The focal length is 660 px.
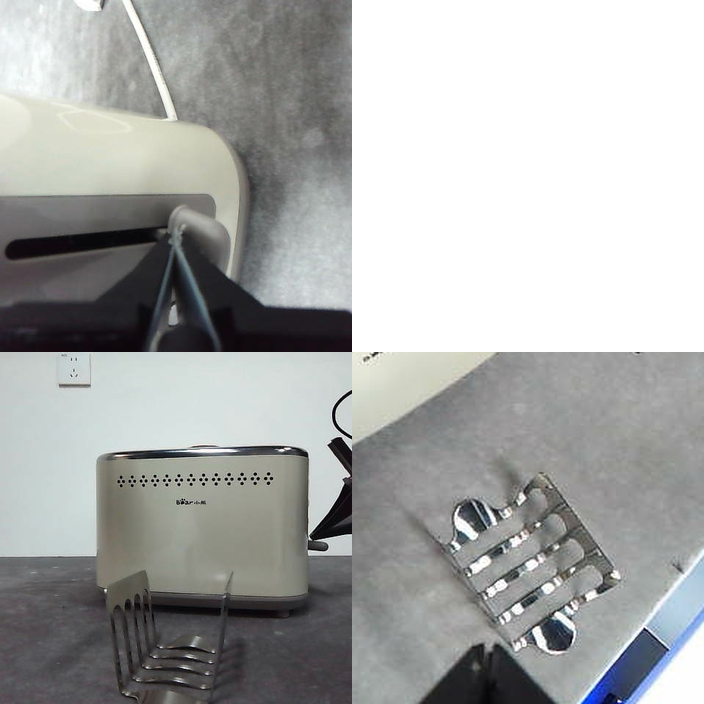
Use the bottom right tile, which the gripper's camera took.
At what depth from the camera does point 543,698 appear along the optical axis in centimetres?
10.4

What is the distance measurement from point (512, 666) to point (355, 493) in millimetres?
333

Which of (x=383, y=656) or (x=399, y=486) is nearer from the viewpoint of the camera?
(x=383, y=656)

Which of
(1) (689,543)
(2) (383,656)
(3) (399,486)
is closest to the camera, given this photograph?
(2) (383,656)

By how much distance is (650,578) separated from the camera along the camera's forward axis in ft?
1.50

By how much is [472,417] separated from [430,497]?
0.217ft

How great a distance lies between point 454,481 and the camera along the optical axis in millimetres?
445

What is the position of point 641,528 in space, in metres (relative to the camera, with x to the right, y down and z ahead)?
(0.078, 0.001, 0.465)

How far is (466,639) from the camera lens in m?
0.42

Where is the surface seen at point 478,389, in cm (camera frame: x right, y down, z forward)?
(-3.4, -9.7, 46.6)

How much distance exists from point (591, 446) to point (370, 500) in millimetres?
159

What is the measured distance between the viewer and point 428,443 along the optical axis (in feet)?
1.47

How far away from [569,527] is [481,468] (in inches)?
3.40

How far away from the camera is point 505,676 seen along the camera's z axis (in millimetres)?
112

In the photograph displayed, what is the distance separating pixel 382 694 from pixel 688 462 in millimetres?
265

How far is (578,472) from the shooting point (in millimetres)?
466

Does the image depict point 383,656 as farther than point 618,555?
No

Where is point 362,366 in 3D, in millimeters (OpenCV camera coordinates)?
(-82, -81, 328)

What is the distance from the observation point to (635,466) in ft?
1.56

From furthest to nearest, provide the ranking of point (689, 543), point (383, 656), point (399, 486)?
point (689, 543) → point (399, 486) → point (383, 656)

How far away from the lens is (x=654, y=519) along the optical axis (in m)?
0.47

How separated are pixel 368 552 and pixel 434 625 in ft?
0.21

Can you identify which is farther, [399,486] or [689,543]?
[689,543]
